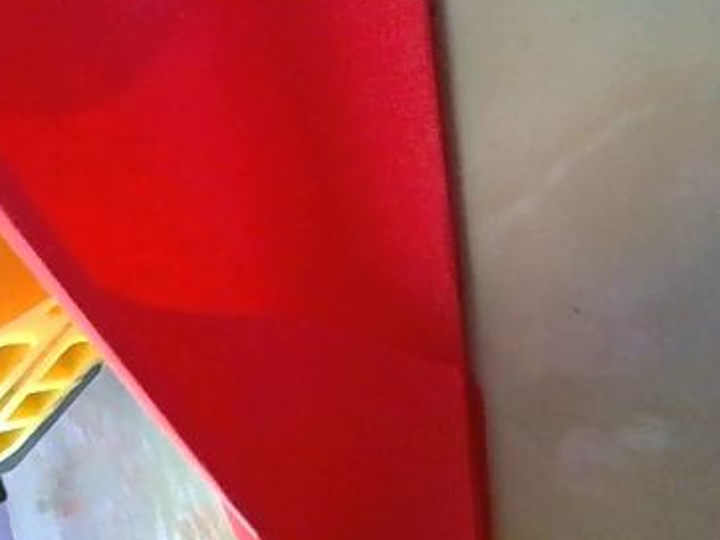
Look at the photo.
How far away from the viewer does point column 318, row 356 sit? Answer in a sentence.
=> I'd say 8.0 cm.
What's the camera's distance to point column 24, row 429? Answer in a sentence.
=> I'd say 14.4 cm.
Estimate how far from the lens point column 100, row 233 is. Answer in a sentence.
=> Its depth is about 8.1 cm.
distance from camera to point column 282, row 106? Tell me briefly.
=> Estimated at 7.7 cm.
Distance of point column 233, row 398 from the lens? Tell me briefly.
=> 8.3 cm or so.
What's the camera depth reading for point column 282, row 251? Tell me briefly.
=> 7.9 cm.
